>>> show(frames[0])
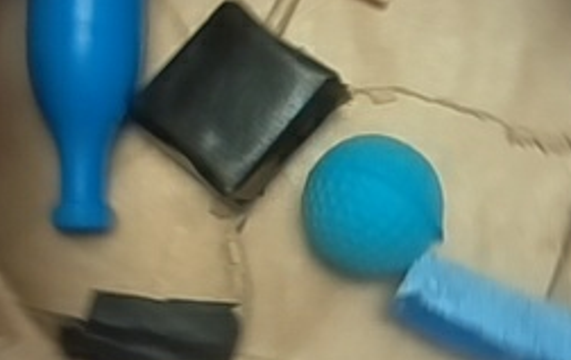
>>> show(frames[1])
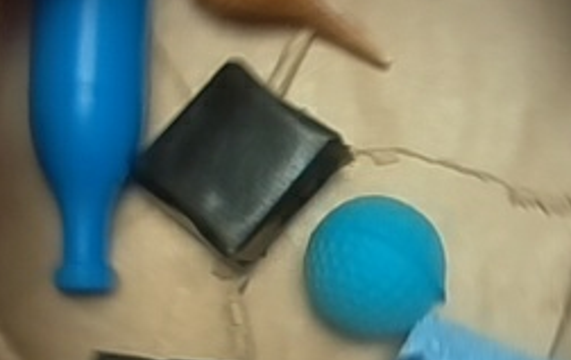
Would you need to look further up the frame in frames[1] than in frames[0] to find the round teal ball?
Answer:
no
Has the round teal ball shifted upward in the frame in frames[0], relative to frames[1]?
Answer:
yes
